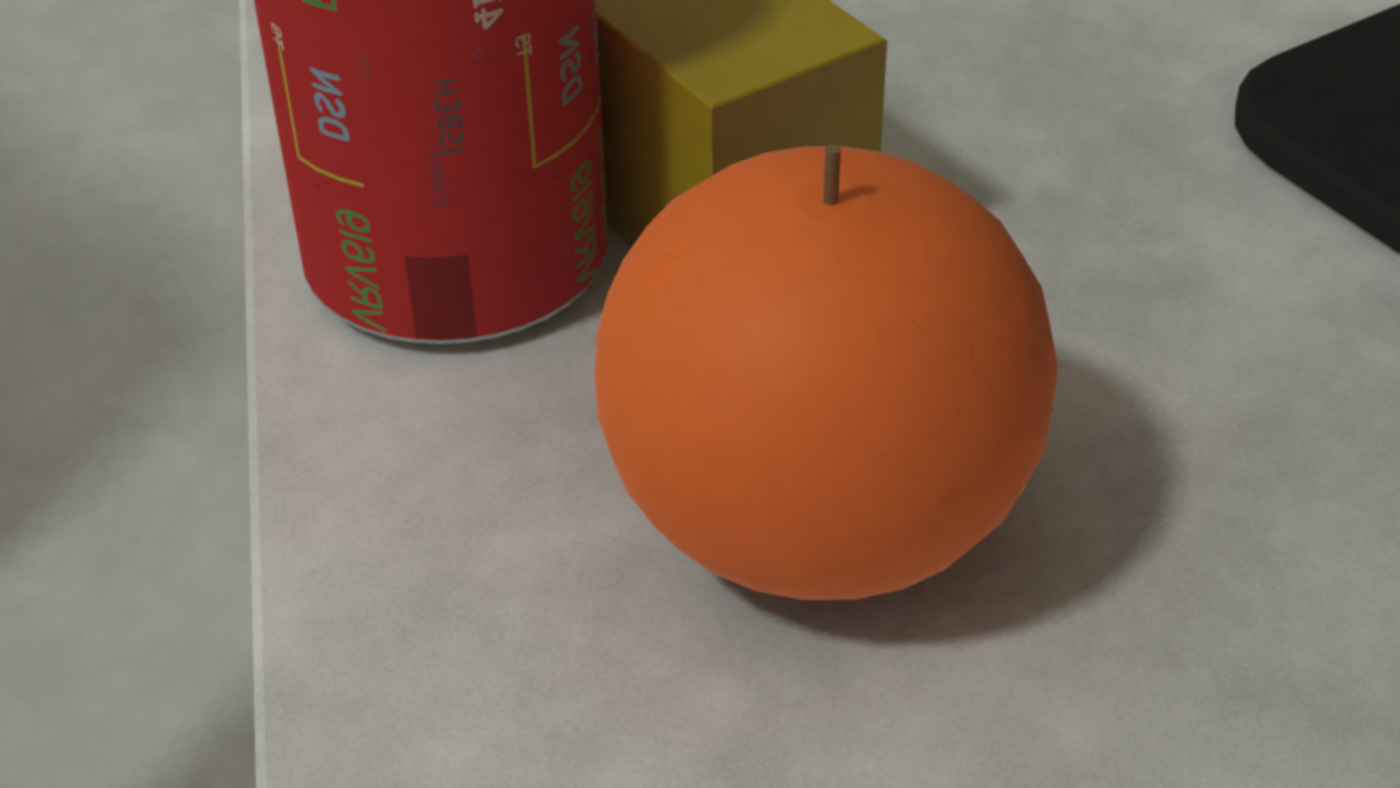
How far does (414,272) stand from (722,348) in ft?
0.336

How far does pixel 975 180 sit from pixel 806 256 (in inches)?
5.84

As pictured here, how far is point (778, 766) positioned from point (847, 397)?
6.6 cm

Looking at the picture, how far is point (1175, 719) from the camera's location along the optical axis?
335 mm

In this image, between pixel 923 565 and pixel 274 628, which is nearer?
pixel 923 565

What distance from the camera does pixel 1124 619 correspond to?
1.156 ft

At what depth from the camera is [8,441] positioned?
1300 millimetres

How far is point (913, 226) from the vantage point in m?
0.320

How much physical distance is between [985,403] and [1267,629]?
77mm

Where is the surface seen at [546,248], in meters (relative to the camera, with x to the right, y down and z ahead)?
(-0.031, -0.029, 0.399)

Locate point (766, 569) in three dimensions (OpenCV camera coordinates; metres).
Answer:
(0.011, 0.029, 0.327)

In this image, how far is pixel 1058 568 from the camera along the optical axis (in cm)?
36.2

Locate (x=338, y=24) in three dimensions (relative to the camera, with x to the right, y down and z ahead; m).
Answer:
(-0.065, -0.067, 0.357)

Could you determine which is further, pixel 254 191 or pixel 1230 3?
pixel 1230 3

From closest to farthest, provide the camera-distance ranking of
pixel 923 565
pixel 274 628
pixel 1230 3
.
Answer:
1. pixel 923 565
2. pixel 274 628
3. pixel 1230 3

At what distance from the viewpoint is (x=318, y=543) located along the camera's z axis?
14.51 inches

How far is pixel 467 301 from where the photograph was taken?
0.398m

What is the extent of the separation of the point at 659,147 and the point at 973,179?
0.086 meters

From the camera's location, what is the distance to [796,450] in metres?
0.309

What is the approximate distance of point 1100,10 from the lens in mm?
507

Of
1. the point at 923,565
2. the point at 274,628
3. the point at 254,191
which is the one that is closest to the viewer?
the point at 923,565

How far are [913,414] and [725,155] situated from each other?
9.7 cm
